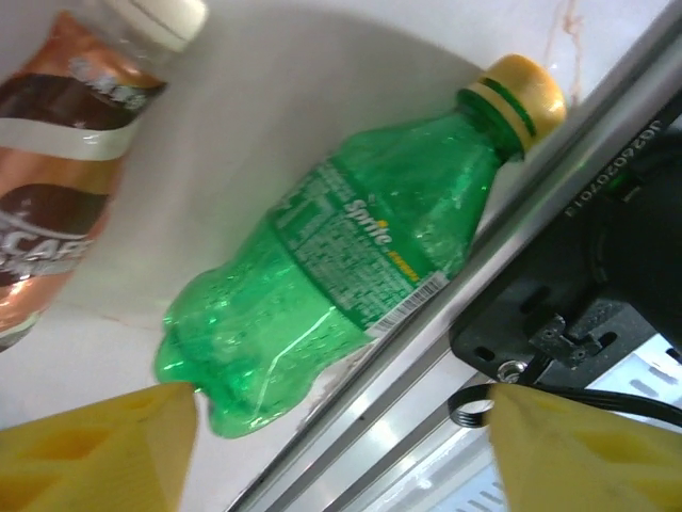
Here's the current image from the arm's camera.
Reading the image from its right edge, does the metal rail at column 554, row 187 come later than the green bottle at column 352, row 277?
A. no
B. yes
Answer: A
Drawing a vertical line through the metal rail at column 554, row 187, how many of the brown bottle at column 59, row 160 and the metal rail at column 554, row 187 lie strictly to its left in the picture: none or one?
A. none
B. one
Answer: B
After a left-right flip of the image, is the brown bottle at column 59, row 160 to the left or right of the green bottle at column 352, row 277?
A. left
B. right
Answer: B
